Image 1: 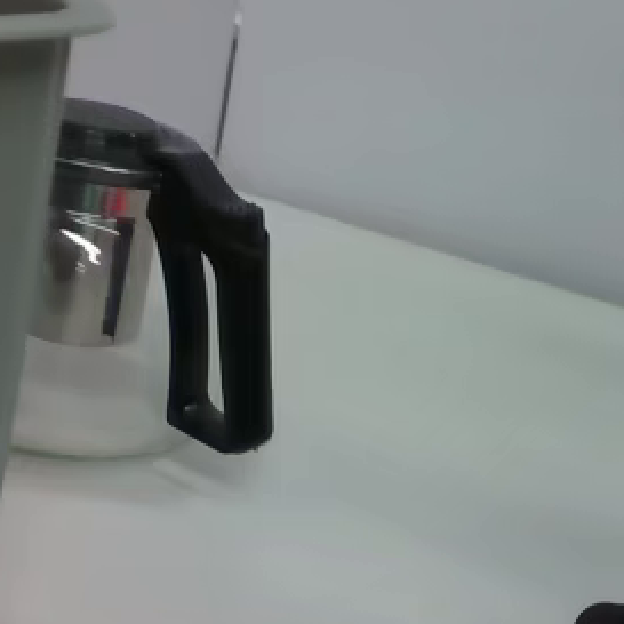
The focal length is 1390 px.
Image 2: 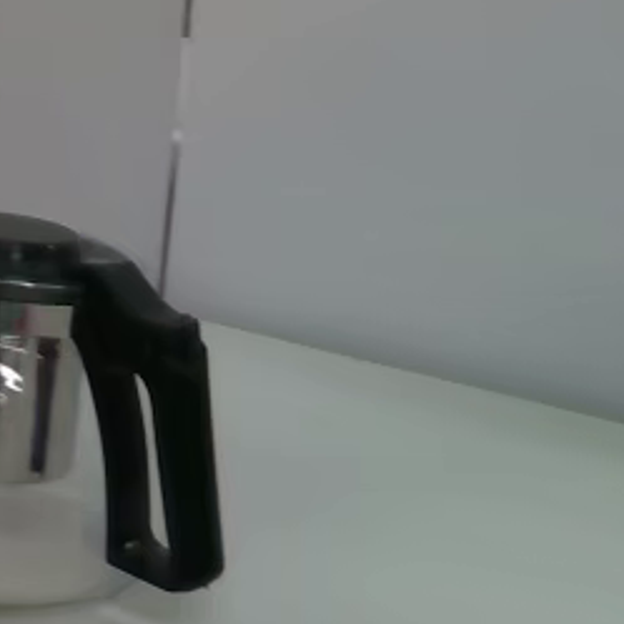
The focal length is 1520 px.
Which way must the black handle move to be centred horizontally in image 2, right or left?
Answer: right
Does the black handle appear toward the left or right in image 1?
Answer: left
